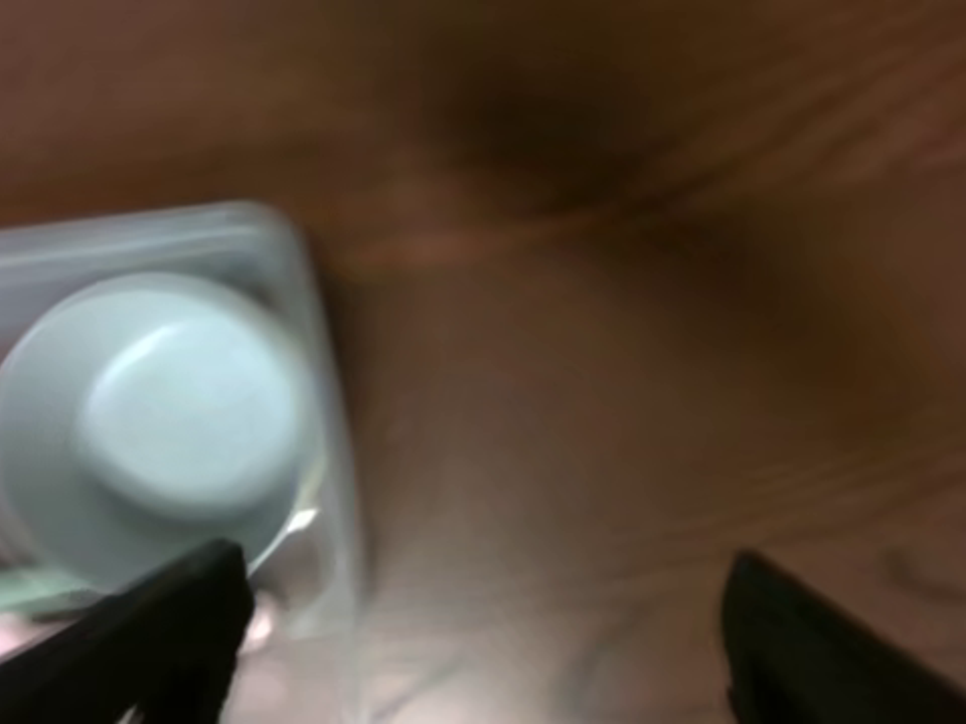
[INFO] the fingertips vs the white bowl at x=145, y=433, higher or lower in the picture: lower
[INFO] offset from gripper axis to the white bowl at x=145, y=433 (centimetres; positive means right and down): [-14.3, 7.4]
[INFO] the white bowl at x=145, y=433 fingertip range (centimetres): 23.3
